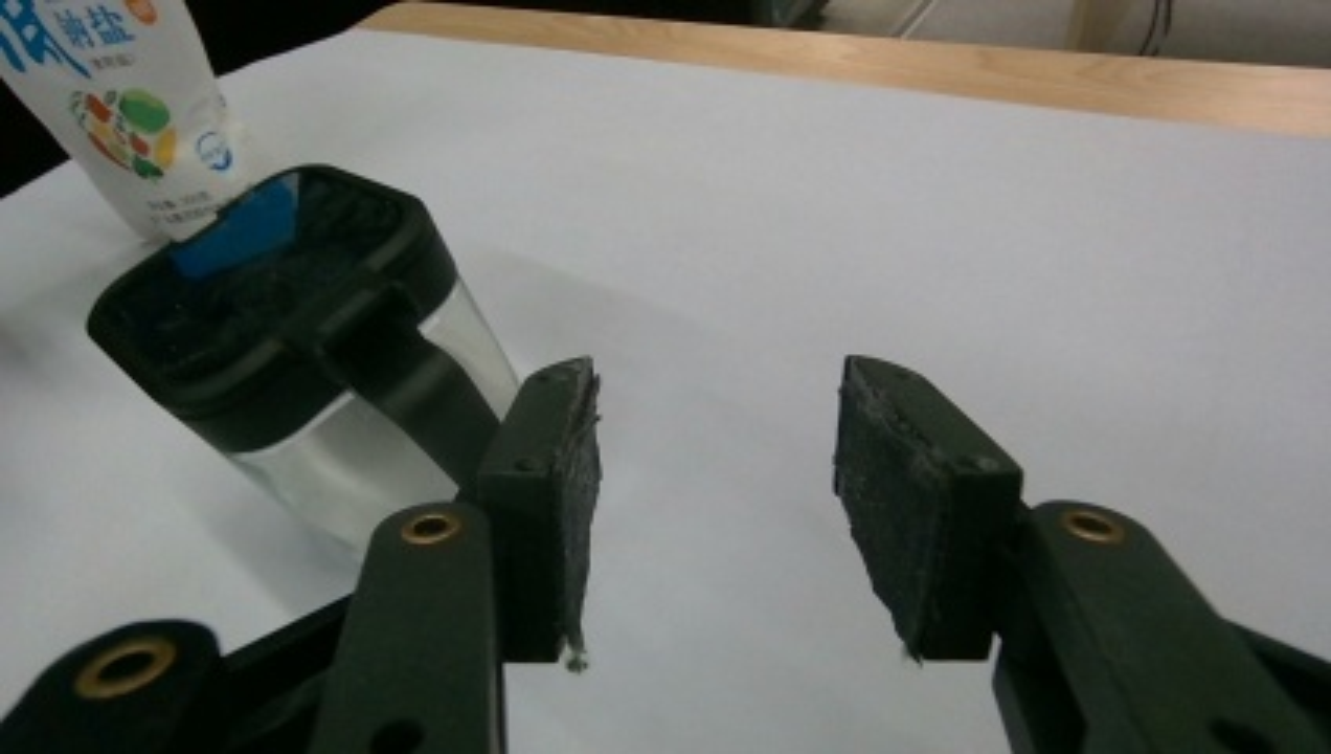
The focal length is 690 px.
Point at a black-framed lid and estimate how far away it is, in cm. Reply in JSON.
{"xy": [218, 322], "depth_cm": 15.3}
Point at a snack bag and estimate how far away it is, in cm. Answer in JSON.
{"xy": [105, 61], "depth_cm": 29.1}
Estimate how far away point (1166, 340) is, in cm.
20.0
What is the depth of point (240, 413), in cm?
13.9
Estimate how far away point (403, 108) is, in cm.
41.8
